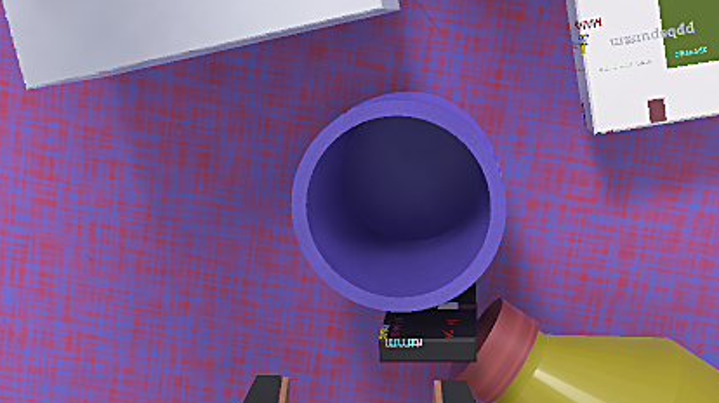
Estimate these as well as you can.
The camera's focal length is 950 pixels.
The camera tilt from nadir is 13°.
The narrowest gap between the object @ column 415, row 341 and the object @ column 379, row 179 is 0.3 inches.
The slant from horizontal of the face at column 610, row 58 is 0°.
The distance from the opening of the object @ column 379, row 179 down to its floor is 2.2 inches.
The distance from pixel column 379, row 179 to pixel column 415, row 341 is 2.6 inches.
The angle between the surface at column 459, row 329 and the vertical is 0°.
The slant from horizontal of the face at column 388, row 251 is 86°.
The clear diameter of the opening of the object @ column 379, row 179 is 2.0 inches.
